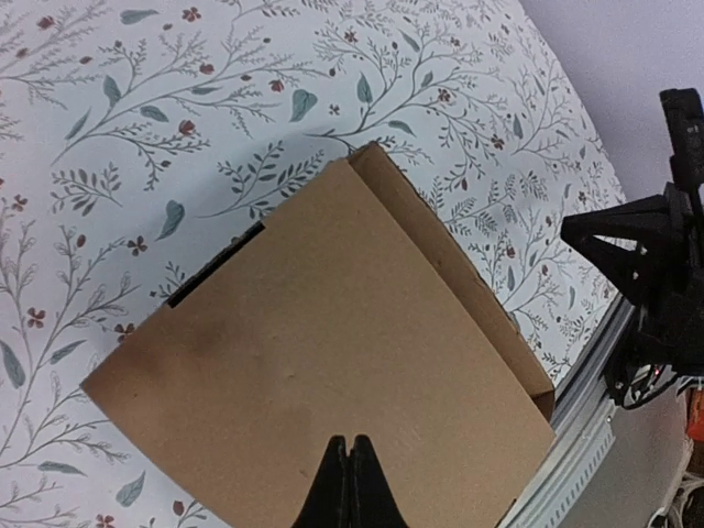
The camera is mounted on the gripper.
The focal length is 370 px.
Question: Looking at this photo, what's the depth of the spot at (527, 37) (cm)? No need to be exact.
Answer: ~44 cm.

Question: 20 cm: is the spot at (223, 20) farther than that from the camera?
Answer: Yep.

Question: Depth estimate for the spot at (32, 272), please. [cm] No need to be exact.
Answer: ~18 cm.

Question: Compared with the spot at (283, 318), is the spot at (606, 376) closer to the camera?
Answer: Nope.

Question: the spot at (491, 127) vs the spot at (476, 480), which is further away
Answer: The spot at (491, 127).

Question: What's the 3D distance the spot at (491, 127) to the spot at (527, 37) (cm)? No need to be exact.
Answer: ~23 cm.

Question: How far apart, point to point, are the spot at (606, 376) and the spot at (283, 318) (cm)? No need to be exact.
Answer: ~43 cm.

